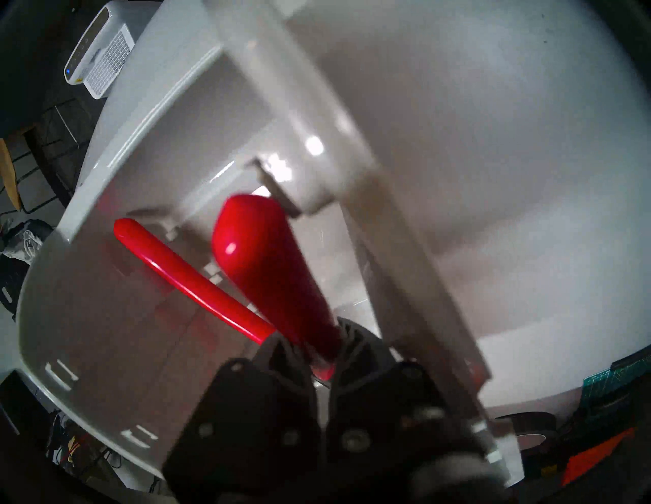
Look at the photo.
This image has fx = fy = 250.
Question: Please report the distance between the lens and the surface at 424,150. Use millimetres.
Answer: Roughly 129 mm

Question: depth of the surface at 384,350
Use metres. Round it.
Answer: Roughly 0.09 m

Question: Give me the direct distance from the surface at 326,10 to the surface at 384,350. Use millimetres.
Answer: Roughly 157 mm

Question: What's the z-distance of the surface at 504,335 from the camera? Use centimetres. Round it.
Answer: Roughly 19 cm

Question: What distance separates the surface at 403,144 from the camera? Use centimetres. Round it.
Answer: Roughly 13 cm

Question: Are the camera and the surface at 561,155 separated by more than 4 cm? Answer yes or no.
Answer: Yes

